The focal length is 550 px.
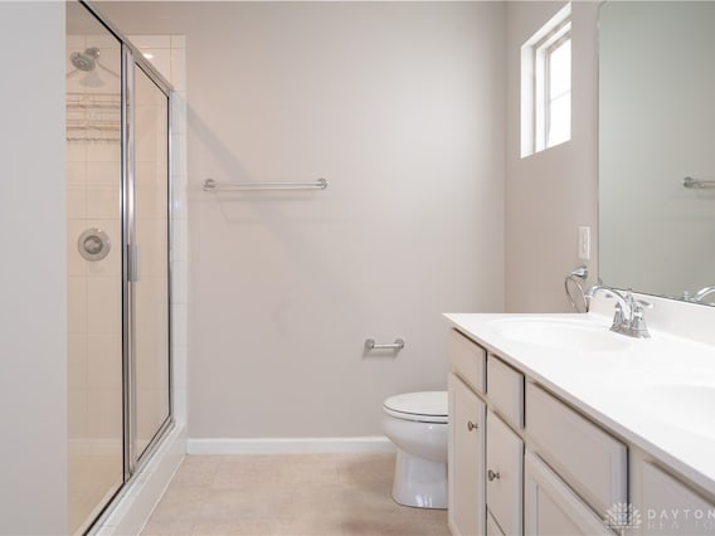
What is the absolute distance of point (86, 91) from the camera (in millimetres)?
1799

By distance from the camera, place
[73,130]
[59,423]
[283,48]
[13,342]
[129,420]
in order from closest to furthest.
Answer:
[13,342], [59,423], [73,130], [129,420], [283,48]

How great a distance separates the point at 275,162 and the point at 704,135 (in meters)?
1.93

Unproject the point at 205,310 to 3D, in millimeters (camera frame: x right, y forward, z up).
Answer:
(-787, 2831, -219)

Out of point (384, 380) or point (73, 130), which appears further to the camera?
point (384, 380)

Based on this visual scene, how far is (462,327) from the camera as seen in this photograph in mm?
1718

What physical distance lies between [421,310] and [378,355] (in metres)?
0.33

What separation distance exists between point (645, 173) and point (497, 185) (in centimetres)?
124

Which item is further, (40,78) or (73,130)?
(73,130)

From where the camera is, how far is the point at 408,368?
289 cm

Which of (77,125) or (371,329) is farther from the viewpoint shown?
(371,329)

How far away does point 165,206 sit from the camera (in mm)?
2709

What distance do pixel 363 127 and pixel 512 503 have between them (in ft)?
6.63

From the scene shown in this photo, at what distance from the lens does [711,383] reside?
1030mm

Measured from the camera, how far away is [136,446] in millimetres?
2222

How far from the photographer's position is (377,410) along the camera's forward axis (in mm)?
2893

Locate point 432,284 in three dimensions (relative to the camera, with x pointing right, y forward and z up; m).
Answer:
(0.39, 2.89, -0.09)

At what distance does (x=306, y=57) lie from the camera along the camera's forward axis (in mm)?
2820

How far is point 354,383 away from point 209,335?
2.60 ft

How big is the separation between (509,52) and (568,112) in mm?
636

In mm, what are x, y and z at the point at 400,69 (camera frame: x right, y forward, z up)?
(223, 2846, 1022)

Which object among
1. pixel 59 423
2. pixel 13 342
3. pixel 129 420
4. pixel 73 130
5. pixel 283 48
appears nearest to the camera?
pixel 13 342

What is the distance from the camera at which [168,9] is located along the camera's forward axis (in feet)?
9.12
